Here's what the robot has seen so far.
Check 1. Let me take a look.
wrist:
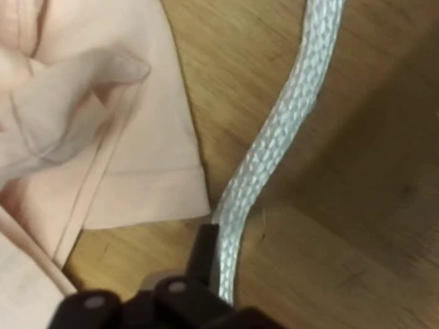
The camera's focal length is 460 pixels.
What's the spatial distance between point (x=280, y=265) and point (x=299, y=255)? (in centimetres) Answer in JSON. {"estimate_cm": 0.9}
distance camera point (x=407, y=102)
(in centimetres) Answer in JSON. {"estimate_cm": 17.9}
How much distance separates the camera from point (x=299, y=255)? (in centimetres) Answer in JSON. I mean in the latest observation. {"estimate_cm": 19.8}
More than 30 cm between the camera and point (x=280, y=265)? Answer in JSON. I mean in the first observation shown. {"estimate": false}
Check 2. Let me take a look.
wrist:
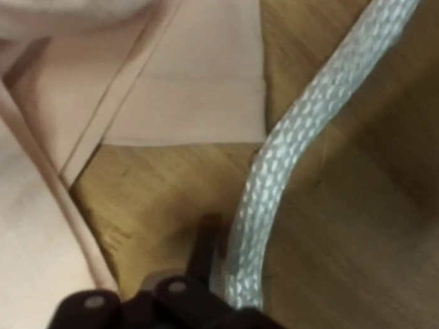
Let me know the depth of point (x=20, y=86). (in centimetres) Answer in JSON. {"estimate_cm": 15.0}
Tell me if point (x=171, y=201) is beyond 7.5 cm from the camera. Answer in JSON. {"estimate": true}
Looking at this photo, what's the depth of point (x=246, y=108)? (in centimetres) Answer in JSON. {"estimate_cm": 14.7}
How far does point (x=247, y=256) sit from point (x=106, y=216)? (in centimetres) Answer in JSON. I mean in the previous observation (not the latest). {"estimate_cm": 6.2}
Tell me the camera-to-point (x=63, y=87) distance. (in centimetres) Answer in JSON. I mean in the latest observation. {"estimate_cm": 14.9}
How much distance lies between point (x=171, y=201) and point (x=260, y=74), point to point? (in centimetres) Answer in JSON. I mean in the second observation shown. {"estimate_cm": 5.5}
